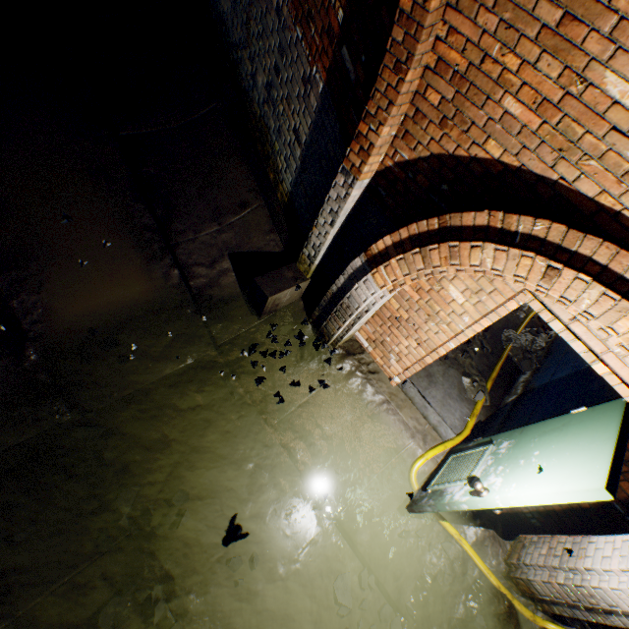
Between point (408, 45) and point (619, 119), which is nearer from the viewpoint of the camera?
point (619, 119)

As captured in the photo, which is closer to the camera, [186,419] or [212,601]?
[212,601]

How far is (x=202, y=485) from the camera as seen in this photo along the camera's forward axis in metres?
3.37

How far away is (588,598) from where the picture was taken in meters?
2.91

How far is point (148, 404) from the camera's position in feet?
11.8

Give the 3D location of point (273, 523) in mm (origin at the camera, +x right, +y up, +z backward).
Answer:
(-443, -2267, -3414)

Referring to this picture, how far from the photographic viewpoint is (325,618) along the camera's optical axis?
3.14m

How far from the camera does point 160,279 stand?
3939 mm

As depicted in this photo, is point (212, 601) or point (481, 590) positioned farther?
point (481, 590)

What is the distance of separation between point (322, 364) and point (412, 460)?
1.65 m

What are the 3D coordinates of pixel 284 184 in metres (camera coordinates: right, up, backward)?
(-0.40, 1.74, -4.20)

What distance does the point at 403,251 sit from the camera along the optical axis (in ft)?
9.66

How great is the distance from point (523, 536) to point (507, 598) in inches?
26.1

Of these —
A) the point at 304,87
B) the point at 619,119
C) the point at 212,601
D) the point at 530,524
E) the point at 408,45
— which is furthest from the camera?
the point at 530,524

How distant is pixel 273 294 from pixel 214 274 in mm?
923

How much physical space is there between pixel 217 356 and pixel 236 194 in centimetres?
224

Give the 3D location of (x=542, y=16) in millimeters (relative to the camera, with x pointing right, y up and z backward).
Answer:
(1177, 1543, -1627)

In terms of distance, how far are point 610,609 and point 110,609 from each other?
4.35 m

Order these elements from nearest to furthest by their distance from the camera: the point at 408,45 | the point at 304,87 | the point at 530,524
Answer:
the point at 408,45
the point at 304,87
the point at 530,524

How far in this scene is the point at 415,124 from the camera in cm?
263

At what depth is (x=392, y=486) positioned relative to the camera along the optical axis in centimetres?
388

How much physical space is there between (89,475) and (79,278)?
79.6 inches

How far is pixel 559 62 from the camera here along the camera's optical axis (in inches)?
66.7
